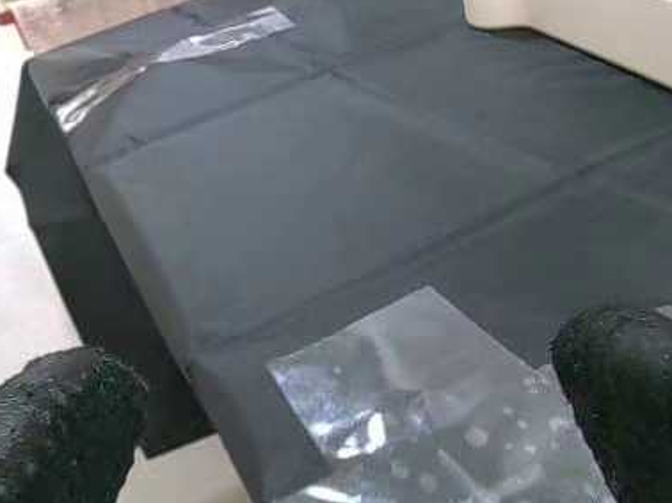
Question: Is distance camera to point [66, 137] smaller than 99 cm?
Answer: yes

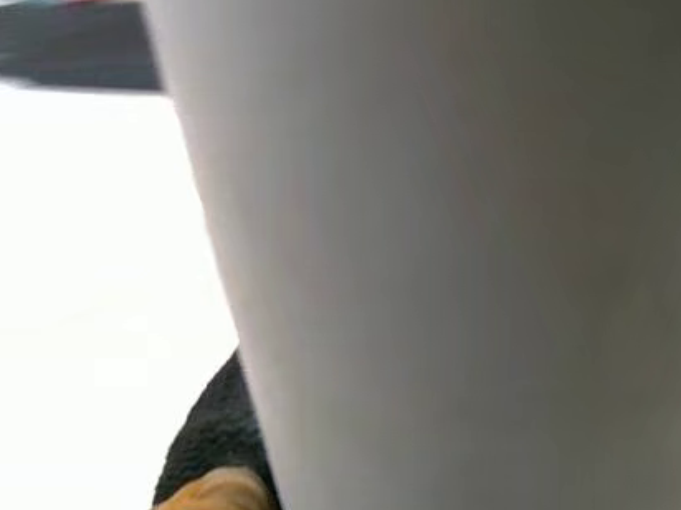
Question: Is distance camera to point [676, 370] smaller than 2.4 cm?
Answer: no

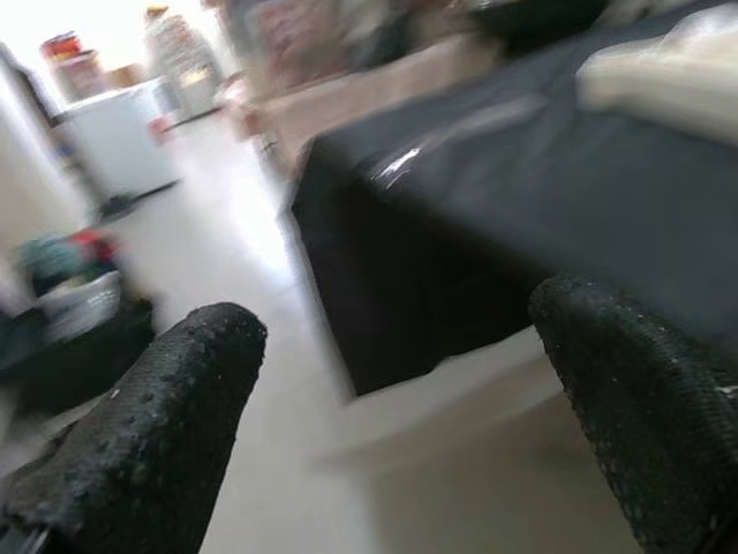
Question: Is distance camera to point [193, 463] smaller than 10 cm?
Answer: yes

